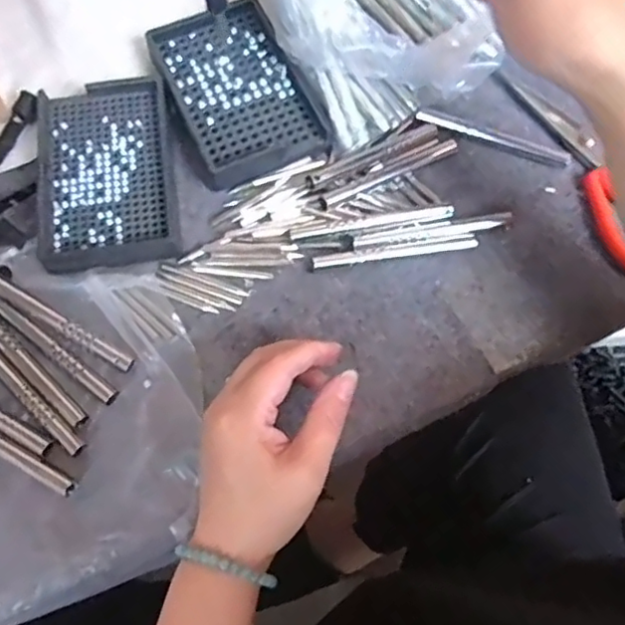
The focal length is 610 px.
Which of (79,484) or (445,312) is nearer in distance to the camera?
(79,484)

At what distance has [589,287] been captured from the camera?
421 mm

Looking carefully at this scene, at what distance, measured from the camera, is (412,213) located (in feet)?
1.377

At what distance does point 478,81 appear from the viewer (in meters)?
0.464

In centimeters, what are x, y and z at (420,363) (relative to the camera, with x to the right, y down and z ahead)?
(6.8, 3.2, 39.3)

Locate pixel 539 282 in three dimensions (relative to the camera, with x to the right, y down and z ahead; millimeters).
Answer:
(151, -20, 419)

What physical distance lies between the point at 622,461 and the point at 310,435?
783 mm

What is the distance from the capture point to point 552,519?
531 millimetres

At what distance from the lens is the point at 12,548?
334mm

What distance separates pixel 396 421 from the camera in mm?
381

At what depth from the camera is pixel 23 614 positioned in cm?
32.9

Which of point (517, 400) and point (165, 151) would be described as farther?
point (517, 400)

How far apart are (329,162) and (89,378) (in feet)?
0.713

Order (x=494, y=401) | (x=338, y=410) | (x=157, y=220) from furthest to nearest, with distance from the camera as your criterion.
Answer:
(x=494, y=401) → (x=157, y=220) → (x=338, y=410)

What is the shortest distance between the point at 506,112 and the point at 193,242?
0.827ft

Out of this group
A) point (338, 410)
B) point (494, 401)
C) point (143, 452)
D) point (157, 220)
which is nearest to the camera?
point (338, 410)

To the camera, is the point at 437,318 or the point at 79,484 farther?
the point at 437,318

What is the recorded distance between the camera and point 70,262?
0.392 meters

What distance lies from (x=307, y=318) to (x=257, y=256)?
54 millimetres

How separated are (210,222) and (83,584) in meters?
0.237

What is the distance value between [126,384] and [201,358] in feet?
0.160

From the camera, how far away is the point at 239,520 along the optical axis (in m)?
0.303

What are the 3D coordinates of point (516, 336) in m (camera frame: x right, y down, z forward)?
(0.130, 0.016, 0.404)
